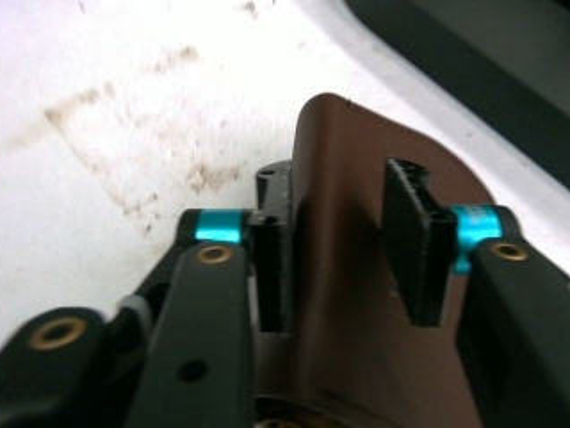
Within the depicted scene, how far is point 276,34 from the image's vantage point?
0.212m

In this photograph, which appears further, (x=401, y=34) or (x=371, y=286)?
(x=401, y=34)

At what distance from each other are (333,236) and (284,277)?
31 millimetres

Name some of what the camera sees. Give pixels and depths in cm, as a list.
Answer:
- brown leather-like pouch [335,268]: 10.5 cm

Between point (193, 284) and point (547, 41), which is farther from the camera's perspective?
point (547, 41)

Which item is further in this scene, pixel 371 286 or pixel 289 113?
pixel 289 113

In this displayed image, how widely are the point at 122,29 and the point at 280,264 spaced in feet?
0.585

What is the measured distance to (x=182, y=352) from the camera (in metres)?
0.054

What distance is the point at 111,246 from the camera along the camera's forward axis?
148mm

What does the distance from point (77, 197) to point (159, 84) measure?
0.220 ft

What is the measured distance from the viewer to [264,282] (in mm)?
87

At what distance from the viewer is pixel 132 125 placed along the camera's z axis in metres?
0.175

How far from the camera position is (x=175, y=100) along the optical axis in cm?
18.4

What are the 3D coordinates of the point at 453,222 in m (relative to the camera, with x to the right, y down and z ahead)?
(0.036, 0.002, 0.081)

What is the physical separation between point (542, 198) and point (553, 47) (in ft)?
0.382

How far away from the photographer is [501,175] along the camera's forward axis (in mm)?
179

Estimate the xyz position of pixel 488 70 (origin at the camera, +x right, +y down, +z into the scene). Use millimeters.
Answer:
(97, -68, 177)

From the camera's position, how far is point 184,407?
0.153 ft
